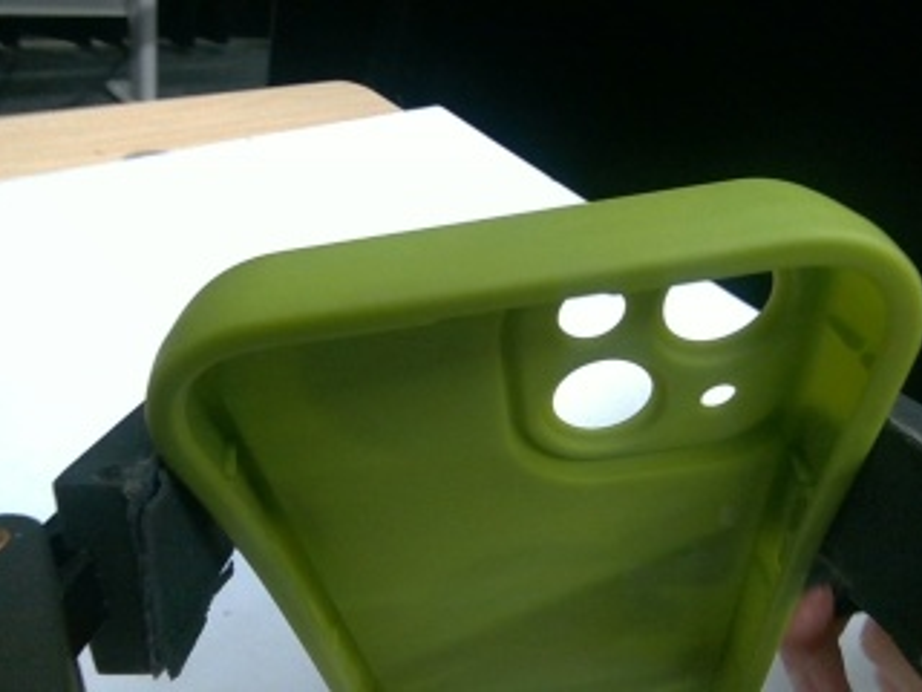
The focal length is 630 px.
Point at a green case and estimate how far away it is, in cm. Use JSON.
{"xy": [543, 477], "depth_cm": 8.5}
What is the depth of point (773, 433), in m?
0.085
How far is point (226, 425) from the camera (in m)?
0.073
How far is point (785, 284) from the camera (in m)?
0.073
